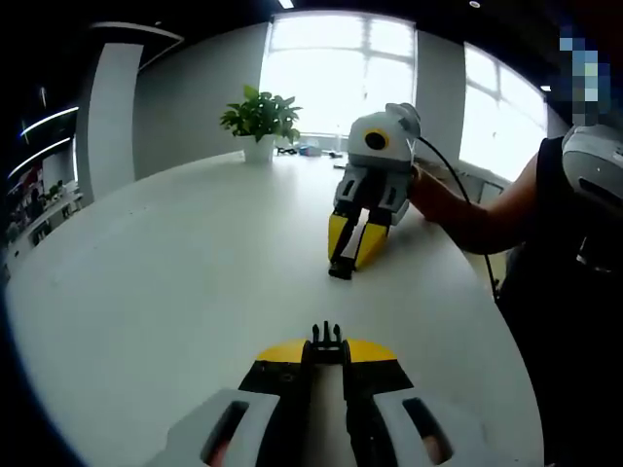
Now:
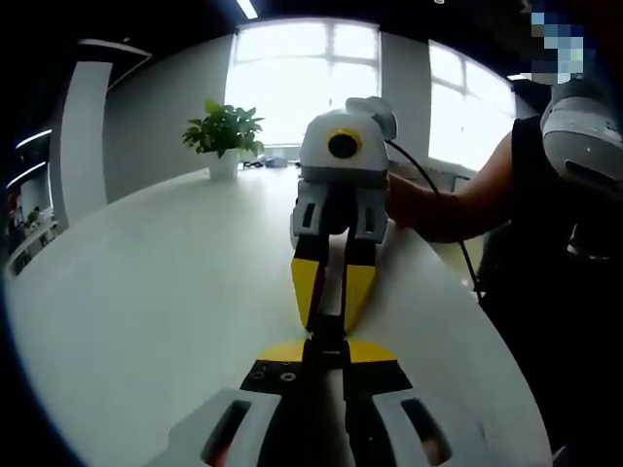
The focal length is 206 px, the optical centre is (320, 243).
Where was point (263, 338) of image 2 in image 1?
[303, 299]
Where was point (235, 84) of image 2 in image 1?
[270, 71]
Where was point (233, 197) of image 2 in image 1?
[266, 181]
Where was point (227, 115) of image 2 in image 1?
[265, 101]
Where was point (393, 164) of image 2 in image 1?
[425, 162]
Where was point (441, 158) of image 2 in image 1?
[471, 162]
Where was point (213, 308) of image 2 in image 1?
[257, 273]
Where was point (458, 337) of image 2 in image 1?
[468, 319]
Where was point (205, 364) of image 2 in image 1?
[248, 318]
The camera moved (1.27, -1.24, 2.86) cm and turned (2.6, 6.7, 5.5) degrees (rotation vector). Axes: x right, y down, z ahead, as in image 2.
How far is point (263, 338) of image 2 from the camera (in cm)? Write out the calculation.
In image 1: (303, 299)
Lens distortion: too large to triangulate
Depth by eye ≈ 13.5 cm
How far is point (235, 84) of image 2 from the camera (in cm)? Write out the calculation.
In image 1: (270, 71)
Lens distortion: too large to triangulate
Depth by eye ≈ 171.8 cm
